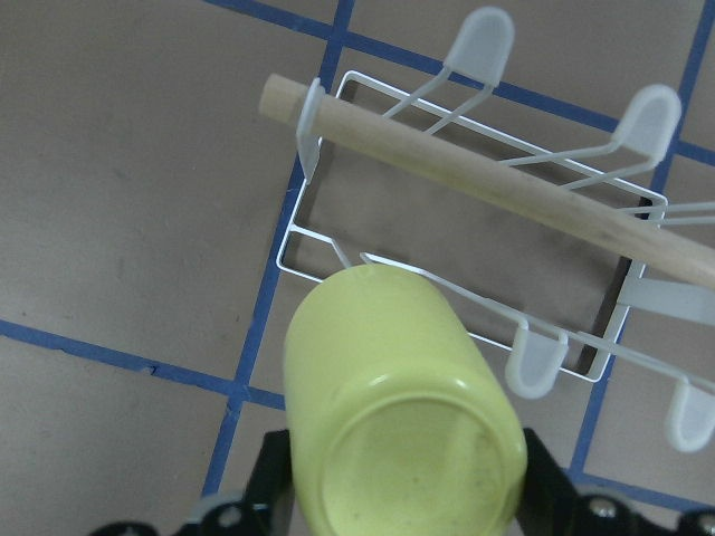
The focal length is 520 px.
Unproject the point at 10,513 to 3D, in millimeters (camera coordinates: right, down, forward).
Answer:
(-227, 159, 334)

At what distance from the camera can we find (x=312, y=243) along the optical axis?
337 mm

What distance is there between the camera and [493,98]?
0.340 m

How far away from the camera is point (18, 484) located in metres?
0.334

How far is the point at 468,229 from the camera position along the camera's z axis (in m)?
0.344

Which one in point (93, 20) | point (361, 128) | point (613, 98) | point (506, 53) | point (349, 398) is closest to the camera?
point (349, 398)

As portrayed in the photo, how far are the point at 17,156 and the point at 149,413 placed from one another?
182 mm

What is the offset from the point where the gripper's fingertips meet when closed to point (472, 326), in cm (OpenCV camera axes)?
(6.3, -1.8, 18.7)

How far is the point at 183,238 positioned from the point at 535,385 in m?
0.234

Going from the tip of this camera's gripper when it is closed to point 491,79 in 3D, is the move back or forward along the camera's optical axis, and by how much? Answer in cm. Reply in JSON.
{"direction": "forward", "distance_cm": 2.4}

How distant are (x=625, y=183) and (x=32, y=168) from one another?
0.380 meters

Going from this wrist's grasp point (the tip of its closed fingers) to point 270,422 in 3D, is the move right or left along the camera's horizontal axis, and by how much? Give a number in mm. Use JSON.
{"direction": "left", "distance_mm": 70}

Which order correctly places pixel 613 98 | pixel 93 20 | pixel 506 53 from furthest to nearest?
pixel 613 98, pixel 93 20, pixel 506 53

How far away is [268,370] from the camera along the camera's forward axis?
34.0cm

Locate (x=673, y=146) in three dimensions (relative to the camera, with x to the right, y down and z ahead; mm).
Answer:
(212, -82, 350)

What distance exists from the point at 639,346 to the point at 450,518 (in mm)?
282

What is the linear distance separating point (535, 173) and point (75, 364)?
32.3 cm

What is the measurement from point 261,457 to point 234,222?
218 mm

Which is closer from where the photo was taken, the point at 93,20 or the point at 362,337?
the point at 362,337

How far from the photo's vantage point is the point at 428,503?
130 millimetres

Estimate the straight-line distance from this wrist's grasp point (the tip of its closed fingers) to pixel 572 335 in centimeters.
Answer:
8.3

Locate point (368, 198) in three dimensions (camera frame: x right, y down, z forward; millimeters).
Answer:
(5, -45, 338)

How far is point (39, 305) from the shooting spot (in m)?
0.328

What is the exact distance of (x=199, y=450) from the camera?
1.116 feet

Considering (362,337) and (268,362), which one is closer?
(362,337)

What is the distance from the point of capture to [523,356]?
0.630 ft

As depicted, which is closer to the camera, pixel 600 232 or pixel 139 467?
pixel 600 232
